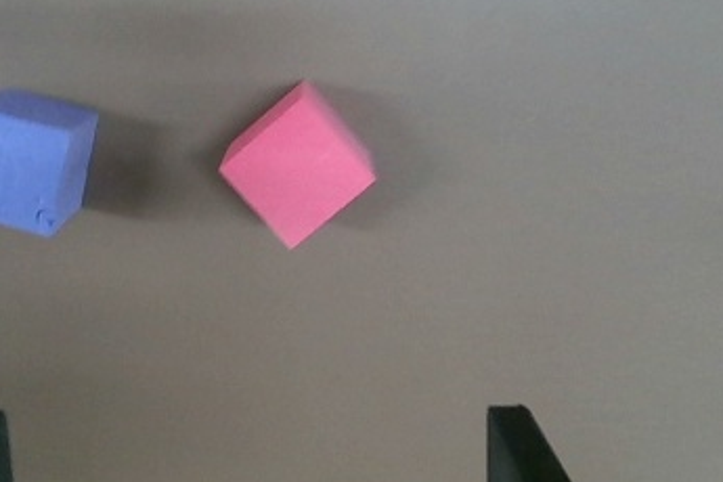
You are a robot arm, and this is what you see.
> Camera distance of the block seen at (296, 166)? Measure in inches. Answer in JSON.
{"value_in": 16.8}
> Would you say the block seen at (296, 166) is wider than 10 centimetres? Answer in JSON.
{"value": false}
